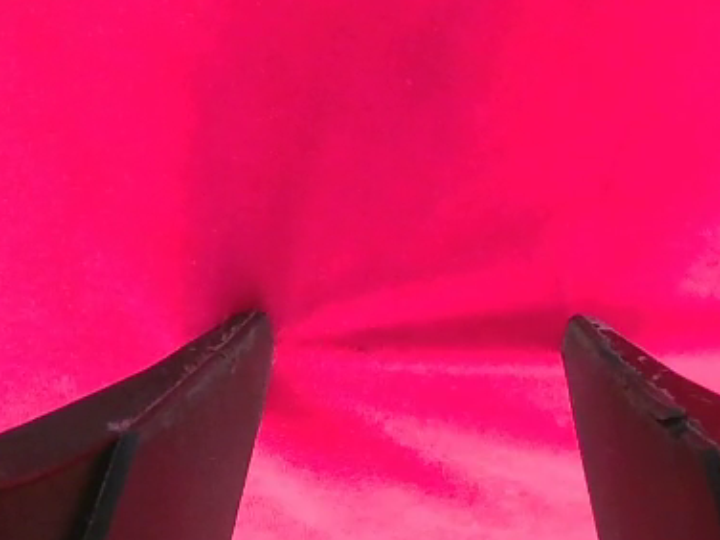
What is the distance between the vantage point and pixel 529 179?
134 mm

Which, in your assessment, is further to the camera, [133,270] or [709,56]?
[133,270]

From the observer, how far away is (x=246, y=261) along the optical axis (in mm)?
144

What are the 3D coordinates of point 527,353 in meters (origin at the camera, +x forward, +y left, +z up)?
(0.148, -0.034, -0.017)

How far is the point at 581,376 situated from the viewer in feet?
0.447

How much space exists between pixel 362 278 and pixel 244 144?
0.033 m

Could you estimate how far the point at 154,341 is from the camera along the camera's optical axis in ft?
0.501

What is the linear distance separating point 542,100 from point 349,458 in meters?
0.085

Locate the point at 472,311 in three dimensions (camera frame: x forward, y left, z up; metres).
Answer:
(0.145, -0.022, -0.008)

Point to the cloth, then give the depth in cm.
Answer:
(435, 25), 12.4 cm

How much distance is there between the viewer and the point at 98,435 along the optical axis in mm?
88

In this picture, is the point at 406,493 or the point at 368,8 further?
the point at 406,493

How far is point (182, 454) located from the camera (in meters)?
0.108

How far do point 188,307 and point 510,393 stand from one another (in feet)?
0.219

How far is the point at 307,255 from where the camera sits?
14.2cm

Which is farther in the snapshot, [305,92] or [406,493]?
[406,493]

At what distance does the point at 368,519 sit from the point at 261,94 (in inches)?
3.94

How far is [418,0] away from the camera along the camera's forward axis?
0.401ft
